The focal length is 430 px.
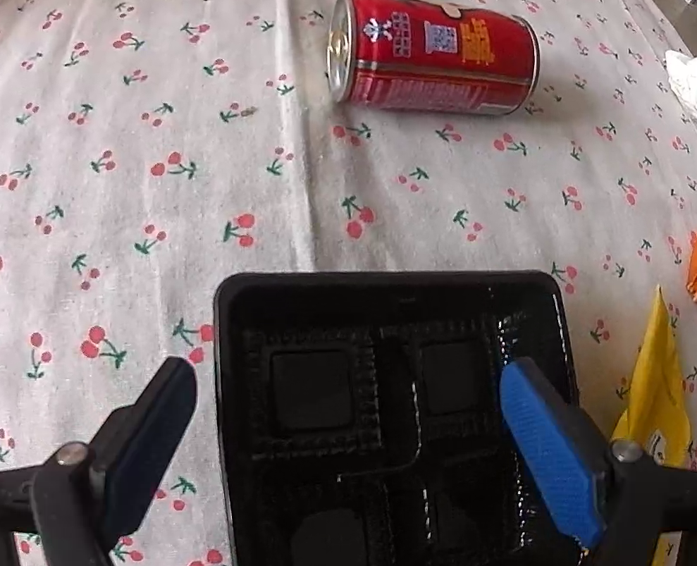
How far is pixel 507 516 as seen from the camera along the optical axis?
139mm

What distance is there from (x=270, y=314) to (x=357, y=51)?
0.10 metres

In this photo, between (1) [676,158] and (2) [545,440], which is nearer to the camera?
(2) [545,440]

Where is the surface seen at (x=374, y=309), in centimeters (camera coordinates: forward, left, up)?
(13.9, -0.8, -0.9)

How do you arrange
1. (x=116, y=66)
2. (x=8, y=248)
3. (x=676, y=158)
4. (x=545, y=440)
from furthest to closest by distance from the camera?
(x=676, y=158)
(x=116, y=66)
(x=8, y=248)
(x=545, y=440)

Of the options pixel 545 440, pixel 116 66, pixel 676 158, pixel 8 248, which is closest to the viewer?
pixel 545 440

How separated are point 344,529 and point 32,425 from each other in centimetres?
11.8

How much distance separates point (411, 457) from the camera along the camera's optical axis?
0.14 meters

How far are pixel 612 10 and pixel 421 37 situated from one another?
263mm

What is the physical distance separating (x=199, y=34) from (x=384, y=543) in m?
0.23

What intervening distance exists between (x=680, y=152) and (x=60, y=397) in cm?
37.0

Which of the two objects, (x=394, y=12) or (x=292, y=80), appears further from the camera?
(x=292, y=80)

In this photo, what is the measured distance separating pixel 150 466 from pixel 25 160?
15.5 cm

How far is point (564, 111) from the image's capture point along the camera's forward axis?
0.21 meters

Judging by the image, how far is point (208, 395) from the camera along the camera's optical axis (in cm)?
13.9

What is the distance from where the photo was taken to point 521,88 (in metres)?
0.17

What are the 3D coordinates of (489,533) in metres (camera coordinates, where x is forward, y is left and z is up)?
(0.136, -0.052, -0.094)

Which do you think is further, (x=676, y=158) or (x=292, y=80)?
(x=676, y=158)

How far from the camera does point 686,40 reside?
0.88 metres

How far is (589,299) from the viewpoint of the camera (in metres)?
0.18

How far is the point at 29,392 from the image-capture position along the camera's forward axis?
127 millimetres

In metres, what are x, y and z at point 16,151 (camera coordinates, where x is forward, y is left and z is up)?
(0.150, 0.154, 0.057)

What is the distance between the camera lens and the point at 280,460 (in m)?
0.13
